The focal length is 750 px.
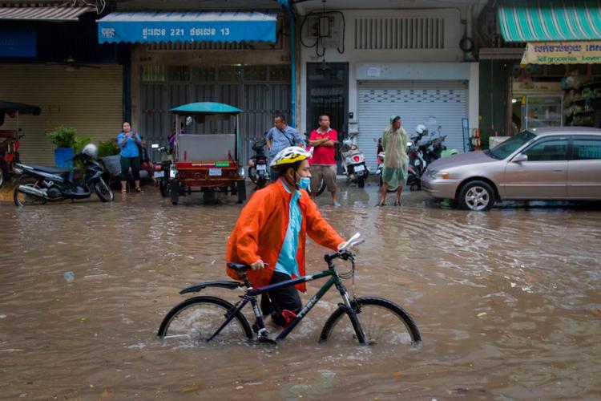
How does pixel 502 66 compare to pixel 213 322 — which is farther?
pixel 502 66

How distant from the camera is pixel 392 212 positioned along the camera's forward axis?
41.5 feet

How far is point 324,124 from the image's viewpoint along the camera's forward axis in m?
13.2

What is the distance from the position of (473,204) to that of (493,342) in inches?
299

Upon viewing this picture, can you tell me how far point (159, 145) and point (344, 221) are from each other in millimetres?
8767

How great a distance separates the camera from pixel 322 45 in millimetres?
18344

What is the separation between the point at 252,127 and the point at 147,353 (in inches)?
548

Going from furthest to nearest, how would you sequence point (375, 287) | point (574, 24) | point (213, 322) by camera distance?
point (574, 24) → point (375, 287) → point (213, 322)

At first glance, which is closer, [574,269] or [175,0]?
[574,269]

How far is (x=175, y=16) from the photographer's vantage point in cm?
1711

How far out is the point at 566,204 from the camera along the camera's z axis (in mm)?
13961

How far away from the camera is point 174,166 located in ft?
46.2

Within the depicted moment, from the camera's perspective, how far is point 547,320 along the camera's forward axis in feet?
19.9

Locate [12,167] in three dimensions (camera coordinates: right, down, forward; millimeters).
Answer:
(-6425, -742, 16750)

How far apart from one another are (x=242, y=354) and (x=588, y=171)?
30.4 ft

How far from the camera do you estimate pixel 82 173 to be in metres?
14.7

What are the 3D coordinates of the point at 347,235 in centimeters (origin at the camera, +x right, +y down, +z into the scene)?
(64, 47, 1021)

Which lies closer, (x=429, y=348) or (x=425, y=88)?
(x=429, y=348)

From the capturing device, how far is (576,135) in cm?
1273

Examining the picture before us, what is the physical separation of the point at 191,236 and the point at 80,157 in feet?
17.3

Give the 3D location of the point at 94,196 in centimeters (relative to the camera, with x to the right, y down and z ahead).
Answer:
(-429, -8, 1562)

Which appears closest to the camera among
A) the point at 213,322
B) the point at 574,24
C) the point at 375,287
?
the point at 213,322

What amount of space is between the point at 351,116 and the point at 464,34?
3334mm
